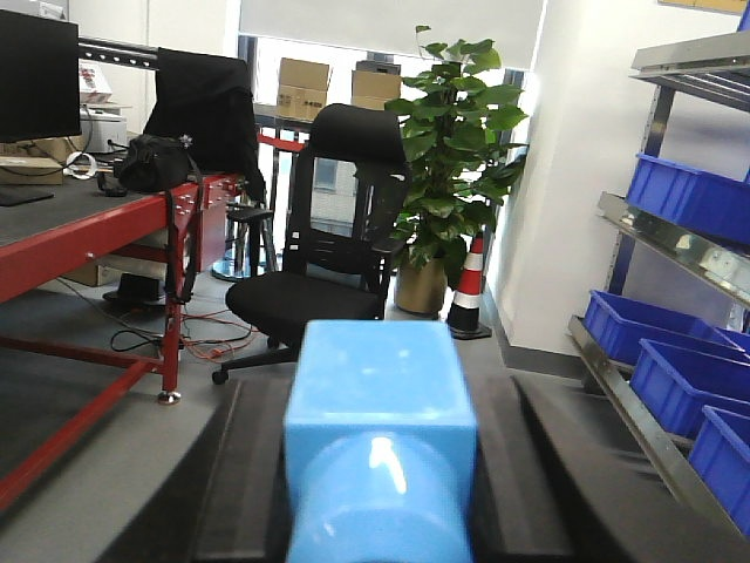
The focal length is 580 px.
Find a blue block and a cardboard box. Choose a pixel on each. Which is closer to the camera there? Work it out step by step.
Blue block: at (381, 421), depth ≈ 8.3 cm
Cardboard box: at (302, 79), depth ≈ 283.4 cm
Comparison: 8.3 < 283.4
Closer to the camera: blue block
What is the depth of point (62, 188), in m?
1.70
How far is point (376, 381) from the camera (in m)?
0.09
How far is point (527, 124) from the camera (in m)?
2.83
